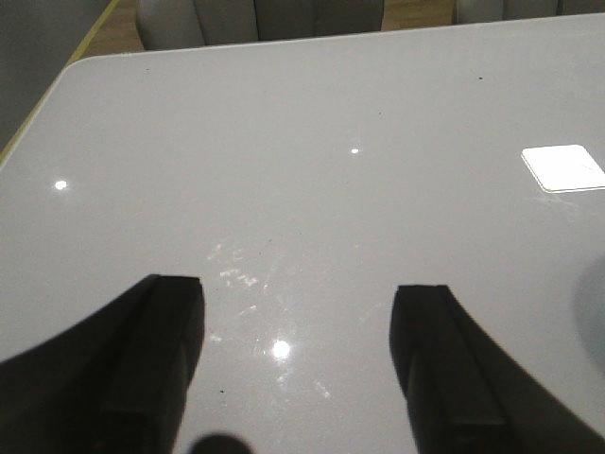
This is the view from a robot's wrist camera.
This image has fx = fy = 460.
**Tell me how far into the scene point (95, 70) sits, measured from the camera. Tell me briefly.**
Approximately 75.9 cm.

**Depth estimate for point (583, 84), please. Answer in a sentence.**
It's about 62.7 cm away.

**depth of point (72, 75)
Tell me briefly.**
Approximately 75.0 cm.

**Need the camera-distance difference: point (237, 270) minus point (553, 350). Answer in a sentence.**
I'd say 7.9 cm.

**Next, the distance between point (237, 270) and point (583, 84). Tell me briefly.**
Looks like 52.9 cm.

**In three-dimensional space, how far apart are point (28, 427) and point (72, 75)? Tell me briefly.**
80.1 cm or so.

